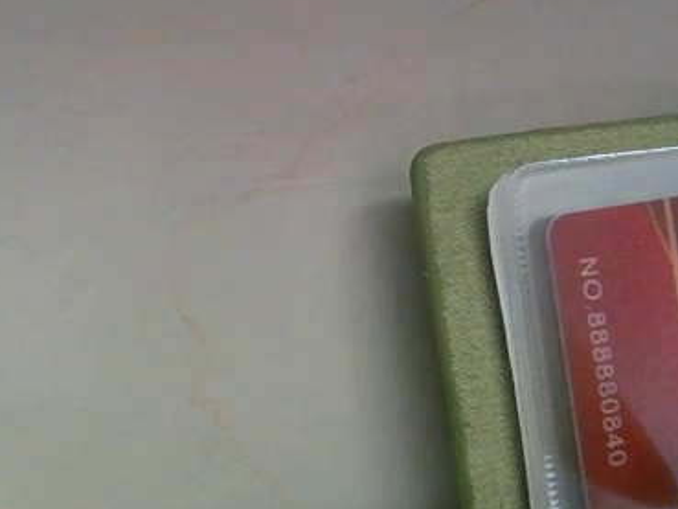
How far is the point at [335, 252] from where the picture was taken?
(1) 4.2 inches (2) 2.0 inches
1
Checking: how far is the point at [452, 100] from my camera right now?
(1) 4.4 inches (2) 0.9 inches (3) 0.4 inches (4) 2.0 inches
1
How long would a straight line from the point at [548, 48] to the point at [72, 8] be?
(1) 1.8 inches (2) 2.9 inches
2
Range to the point at [94, 423]?
(1) 2.7 inches (2) 3.9 inches
2
How far is the point at [519, 214] from where the picture was taken?
(1) 2.3 inches (2) 3.7 inches
2
Under 2 inches from the camera, the point at [298, 32]?
(1) Yes (2) No
2
Tell me how far it is between the point at [298, 32] and the point at [94, 423].
(1) 10.1 inches (2) 2.5 inches (3) 4.0 inches (4) 6.3 inches
2
